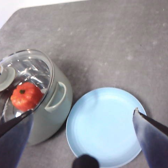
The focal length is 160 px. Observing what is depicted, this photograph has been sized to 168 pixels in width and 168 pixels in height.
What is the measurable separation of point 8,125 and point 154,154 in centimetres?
9.3

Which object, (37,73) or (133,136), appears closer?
(133,136)

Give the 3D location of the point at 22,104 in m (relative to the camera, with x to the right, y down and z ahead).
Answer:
(-0.156, 0.052, 0.401)

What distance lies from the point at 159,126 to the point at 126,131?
29.2 centimetres

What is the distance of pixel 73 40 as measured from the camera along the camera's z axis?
24.42 inches

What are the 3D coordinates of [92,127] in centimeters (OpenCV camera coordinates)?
(2.1, 11.3, 40.9)

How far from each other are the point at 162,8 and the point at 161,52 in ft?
0.655

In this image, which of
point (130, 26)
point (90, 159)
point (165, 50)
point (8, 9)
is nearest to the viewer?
point (90, 159)

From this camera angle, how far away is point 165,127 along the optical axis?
0.329 feet

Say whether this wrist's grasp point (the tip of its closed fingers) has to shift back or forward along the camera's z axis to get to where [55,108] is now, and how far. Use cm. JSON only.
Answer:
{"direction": "forward", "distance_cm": 20.5}

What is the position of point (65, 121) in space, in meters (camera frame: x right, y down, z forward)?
(-0.053, 0.105, 0.445)

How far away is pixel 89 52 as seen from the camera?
55.7 centimetres

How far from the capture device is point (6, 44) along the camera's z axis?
78.2cm

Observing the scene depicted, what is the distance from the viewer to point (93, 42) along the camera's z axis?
0.576 meters

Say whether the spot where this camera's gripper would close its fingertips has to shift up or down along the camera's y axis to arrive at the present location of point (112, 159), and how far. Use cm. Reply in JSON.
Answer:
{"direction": "down", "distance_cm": 14.0}

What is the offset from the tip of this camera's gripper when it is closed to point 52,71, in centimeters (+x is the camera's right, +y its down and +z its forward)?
(-7.3, -5.5, 23.8)

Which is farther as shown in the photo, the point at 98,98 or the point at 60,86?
the point at 98,98

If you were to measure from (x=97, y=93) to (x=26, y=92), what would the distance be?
187 millimetres

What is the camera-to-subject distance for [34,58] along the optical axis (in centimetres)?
44.0

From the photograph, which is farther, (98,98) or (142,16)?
(142,16)

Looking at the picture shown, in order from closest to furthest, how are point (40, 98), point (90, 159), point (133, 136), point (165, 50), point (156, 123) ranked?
point (156, 123)
point (90, 159)
point (133, 136)
point (40, 98)
point (165, 50)

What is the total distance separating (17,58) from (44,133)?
0.730ft

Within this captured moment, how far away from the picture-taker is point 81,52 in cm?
56.9

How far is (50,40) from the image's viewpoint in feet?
2.209

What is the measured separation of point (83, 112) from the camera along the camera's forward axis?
1.428ft

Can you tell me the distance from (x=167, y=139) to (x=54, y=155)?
1.231ft

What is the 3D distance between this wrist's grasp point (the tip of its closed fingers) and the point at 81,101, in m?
0.306
